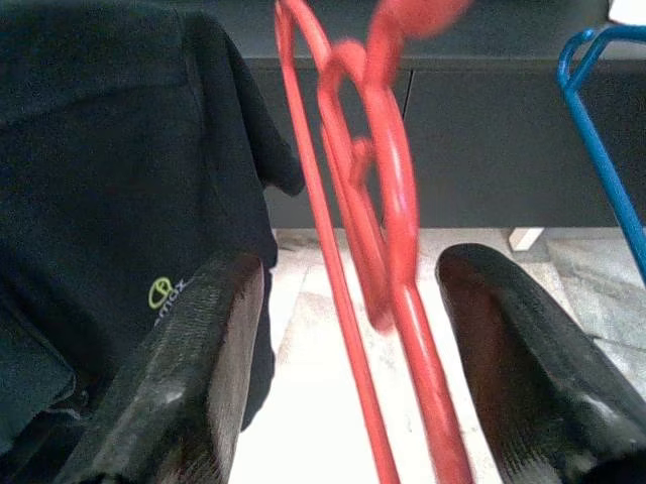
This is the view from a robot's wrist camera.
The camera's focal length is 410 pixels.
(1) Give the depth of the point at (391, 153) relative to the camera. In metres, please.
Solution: It's roughly 0.071 m from the lens.
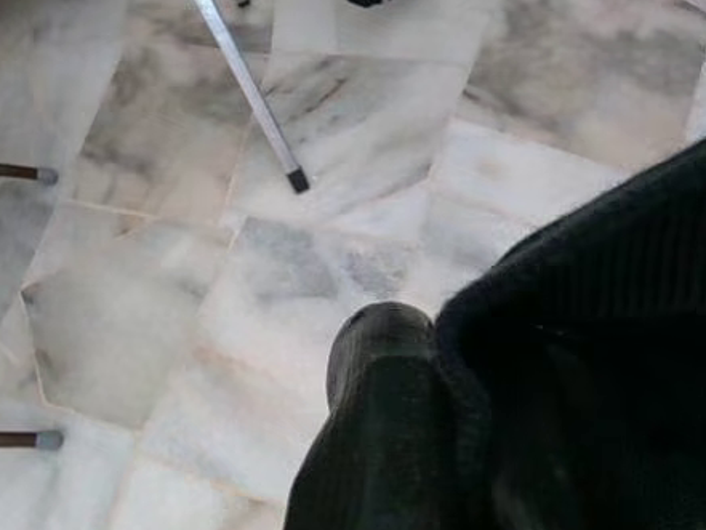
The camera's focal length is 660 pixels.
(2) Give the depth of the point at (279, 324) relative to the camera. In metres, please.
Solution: It's roughly 0.863 m from the lens.
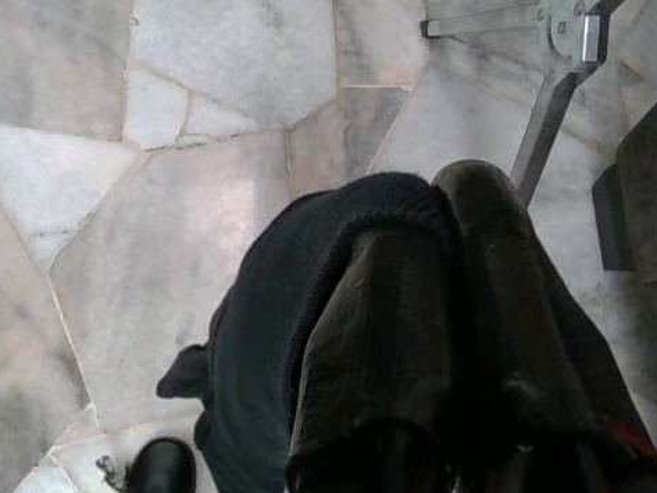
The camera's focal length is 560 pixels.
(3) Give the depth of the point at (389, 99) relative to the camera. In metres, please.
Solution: It's roughly 0.747 m from the lens.
